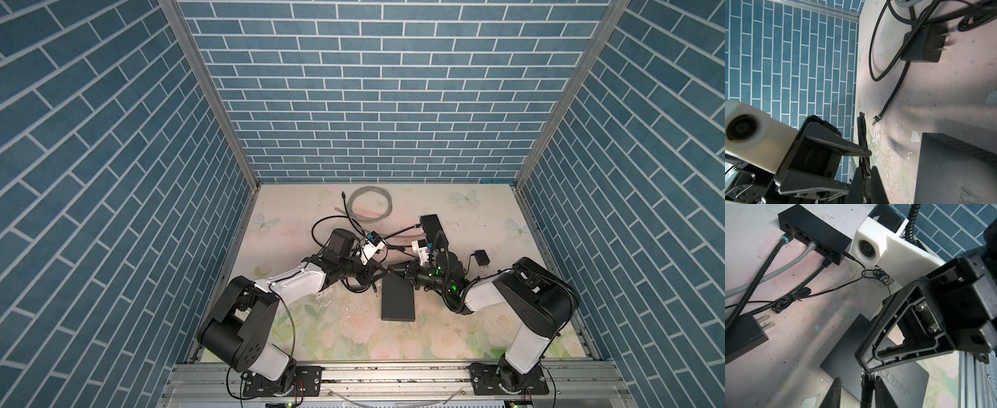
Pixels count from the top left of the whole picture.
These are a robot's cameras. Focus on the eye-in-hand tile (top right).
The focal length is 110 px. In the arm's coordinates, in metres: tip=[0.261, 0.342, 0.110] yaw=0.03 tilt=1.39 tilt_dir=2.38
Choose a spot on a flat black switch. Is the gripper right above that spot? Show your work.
Flat black switch: pixel (964, 167)
Where the gripper would land: (932, 168)
Gap right in the image: about 0.030 m
Gap up in the image: about 0.005 m
Image right, in the arm's axes = (cos(yaw), sin(yaw)) = (cos(0.03), sin(0.03)) = (1.000, 0.030)
Image up, in the arm's axes = (-sin(yaw), cos(yaw)) = (-0.030, 1.000)
Move = gap right * image right + gap up * image up = 0.030 * (1.000, 0.030) + 0.005 * (-0.030, 1.000) = (0.030, 0.006) m
Goal = tip + move = (0.261, 0.342) + (0.030, 0.006) = (0.291, 0.348) m
Length of the move = sqrt(0.030^2 + 0.006^2) = 0.031 m
Lined up (within 0.02 m)? 0.031 >= 0.02, so no
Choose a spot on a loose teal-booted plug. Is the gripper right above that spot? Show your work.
Loose teal-booted plug: pixel (877, 119)
Where the gripper would land: (932, 168)
Gap right in the image: about -0.161 m
Gap up in the image: about 0.078 m
Image right, in the arm's axes = (cos(yaw), sin(yaw)) = (cos(0.03), sin(0.03)) = (1.000, 0.030)
Image up, in the arm's axes = (-sin(yaw), cos(yaw)) = (-0.030, 1.000)
Move = gap right * image right + gap up * image up = -0.161 * (1.000, 0.030) + 0.078 * (-0.030, 1.000) = (-0.163, 0.073) m
Goal = tip + move = (0.261, 0.342) + (-0.163, 0.073) = (0.098, 0.415) m
Length of the move = sqrt((-0.163)^2 + 0.073^2) = 0.179 m
Lined up (within 0.02 m)? 0.179 >= 0.02, so no
